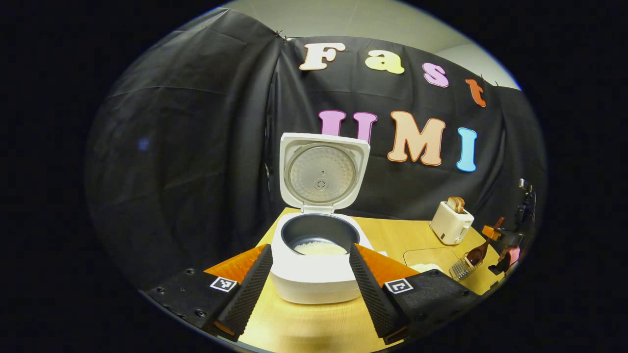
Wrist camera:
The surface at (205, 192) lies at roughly 51.8 centimetres from the camera.
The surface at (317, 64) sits 69.4 centimetres from the camera.
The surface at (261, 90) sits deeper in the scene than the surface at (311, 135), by 29.2 centimetres.
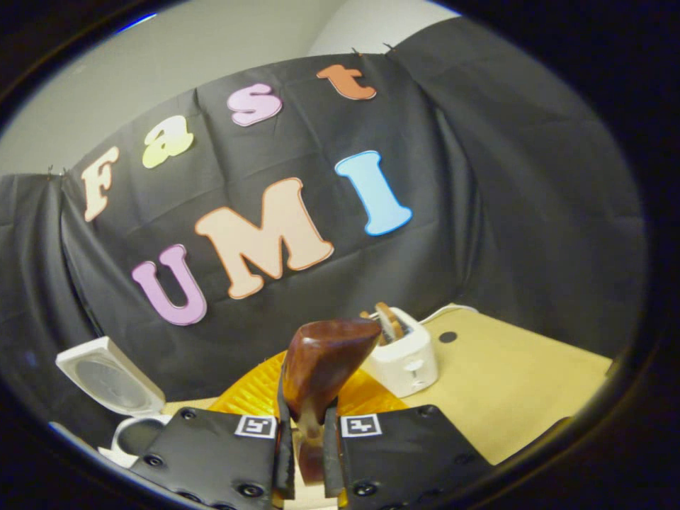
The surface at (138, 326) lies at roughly 51.1 centimetres from the camera.
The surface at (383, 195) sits 73.6 centimetres from the camera.
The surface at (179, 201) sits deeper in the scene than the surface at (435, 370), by 20.5 centimetres.
